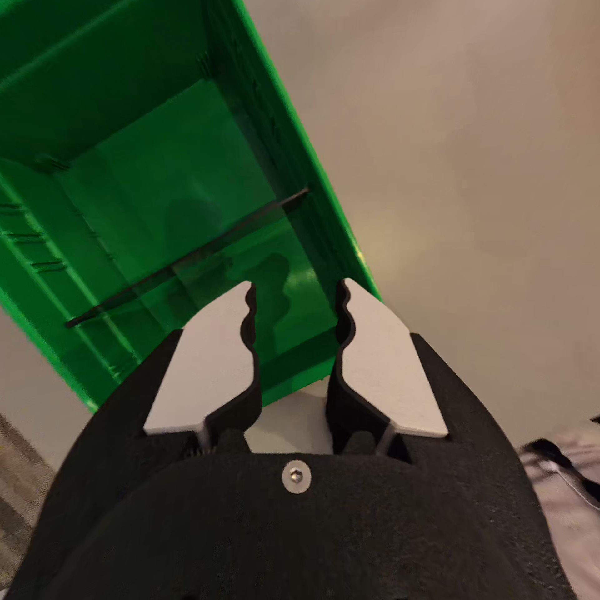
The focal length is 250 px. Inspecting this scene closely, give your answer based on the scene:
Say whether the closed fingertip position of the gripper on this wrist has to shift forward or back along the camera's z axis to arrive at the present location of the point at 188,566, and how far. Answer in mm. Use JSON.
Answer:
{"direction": "back", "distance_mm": 105}

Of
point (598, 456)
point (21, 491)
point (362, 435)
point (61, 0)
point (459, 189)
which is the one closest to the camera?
point (362, 435)

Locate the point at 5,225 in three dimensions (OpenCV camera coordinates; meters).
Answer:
(-0.205, -0.052, 0.175)

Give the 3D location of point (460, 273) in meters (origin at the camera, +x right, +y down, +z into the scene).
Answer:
(0.170, -0.028, 0.267)

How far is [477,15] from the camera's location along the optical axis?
0.702 ft

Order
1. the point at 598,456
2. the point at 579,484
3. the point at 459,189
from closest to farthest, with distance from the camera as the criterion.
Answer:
1. the point at 459,189
2. the point at 579,484
3. the point at 598,456

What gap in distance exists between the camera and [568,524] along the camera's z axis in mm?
307

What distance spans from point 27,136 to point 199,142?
0.121 m

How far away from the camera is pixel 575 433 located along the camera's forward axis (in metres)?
0.375

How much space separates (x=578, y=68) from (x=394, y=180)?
0.183 meters

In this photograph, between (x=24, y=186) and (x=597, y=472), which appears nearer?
(x=24, y=186)

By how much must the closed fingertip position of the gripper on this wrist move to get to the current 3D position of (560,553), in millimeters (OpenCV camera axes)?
(303, 303, 148)

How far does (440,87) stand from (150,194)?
283 mm

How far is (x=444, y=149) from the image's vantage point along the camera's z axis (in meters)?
0.238

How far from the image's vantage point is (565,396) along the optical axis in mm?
306

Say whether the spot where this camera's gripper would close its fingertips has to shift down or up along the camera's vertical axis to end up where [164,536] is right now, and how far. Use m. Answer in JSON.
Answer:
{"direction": "down", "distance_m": 0.048}

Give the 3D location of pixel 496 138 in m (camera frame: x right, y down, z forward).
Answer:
(0.185, -0.152, 0.237)

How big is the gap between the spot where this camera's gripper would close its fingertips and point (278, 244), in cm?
12.0

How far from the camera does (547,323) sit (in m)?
0.282

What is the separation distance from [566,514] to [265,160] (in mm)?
545

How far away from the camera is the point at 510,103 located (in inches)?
9.06

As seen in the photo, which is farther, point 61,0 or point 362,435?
point 61,0

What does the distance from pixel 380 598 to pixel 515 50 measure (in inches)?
14.41

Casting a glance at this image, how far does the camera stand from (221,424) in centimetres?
6.5

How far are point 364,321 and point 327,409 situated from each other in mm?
225

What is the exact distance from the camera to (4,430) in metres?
1.141

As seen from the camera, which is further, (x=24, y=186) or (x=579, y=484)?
(x=579, y=484)
